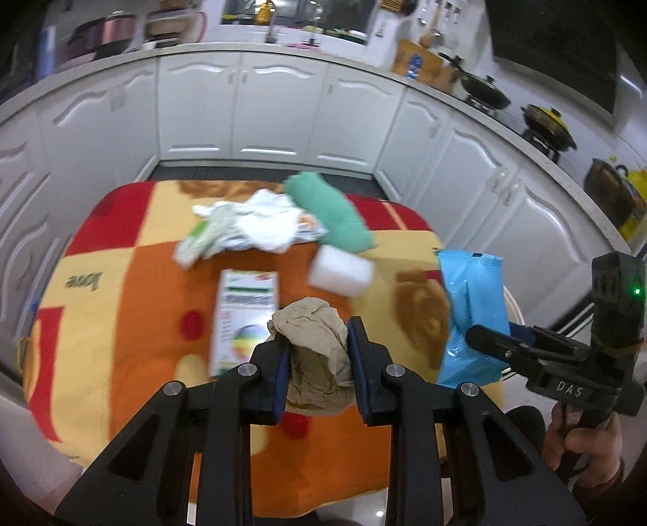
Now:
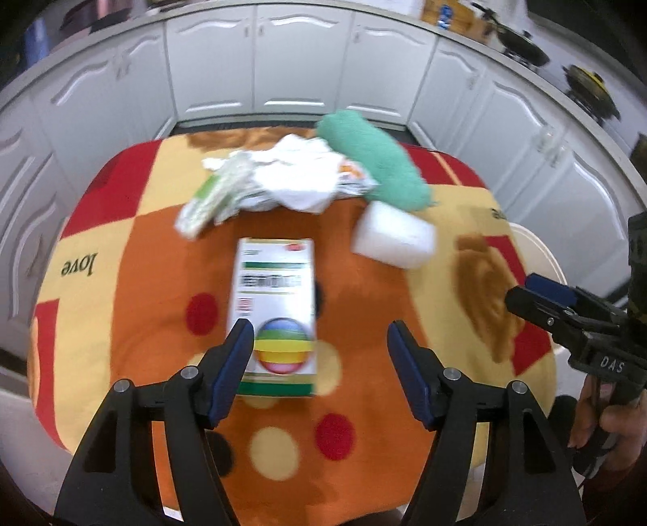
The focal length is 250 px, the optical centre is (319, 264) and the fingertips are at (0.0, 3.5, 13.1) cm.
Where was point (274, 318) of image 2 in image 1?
[247, 325]
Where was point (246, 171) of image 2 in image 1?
[229, 219]
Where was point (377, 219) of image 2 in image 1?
[326, 259]
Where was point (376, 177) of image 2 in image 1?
[327, 226]
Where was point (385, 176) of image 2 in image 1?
[334, 225]
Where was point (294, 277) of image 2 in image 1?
[263, 298]
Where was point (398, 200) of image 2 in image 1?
[344, 244]
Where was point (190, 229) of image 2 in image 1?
[185, 261]
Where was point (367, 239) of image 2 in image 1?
[318, 273]
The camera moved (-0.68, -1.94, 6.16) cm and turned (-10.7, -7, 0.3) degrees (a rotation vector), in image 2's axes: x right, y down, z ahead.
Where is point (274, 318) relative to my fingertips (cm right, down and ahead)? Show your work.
In image 1: (247, 325)
Lens distortion: small
With the camera's turn undone = (247, 325) rotated by (10.7, 7, -0.3) degrees = (281, 276)
Shift in y = 276 − 318 = -42 px
Pixels from centre = 276 − 264 = 12 px
Depth = (focal length × move down − pixels from centre × move ahead) / shift = (250 × (-1.94) − 12 × 6.16) / (-42) = (-485 − 73.92) / (-42) = -558.92 / (-42) = 13.3 cm
Right of the camera = (x − centre x) × depth / focal length = (274 − 319) × 13.3 / 250 = -2.4 cm
Down from the camera = (y − centre y) × depth / focal length = (318 − 264) × 13.3 / 250 = 2.9 cm
Offset = (right, down, depth) − fingertips = (-2.4, 2.9, 13.3) − (0.0, 3.5, 13.1) = (-2.4, -0.6, 0.2) cm
Between the fingers? maybe
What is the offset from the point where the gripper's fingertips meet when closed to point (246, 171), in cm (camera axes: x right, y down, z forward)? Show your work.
In image 1: (229, 219)
Lens distortion: small
With the camera's turn undone = (229, 219) rotated by (10.7, 7, -0.3) degrees = (258, 172)
Shift in x = 258 − 246 = 12 px
Pixels from centre = 258 − 319 = -61 px
Depth = (focal length × move right − pixels from centre × move ahead) / shift = (250 × (-0.68) − (-61) × 6.16) / 12 = (-170 − (-375.76)) / 12 = 205.76 / 12 = 17.1 cm
Right of the camera ≈ -5.5 cm
Down from the camera ≈ -7.0 cm
Offset = (right, down, depth) − fingertips = (-5.5, -7.0, 17.1) − (0.0, 3.5, 13.1) = (-5.5, -10.5, 4.0) cm
Between the fingers? no
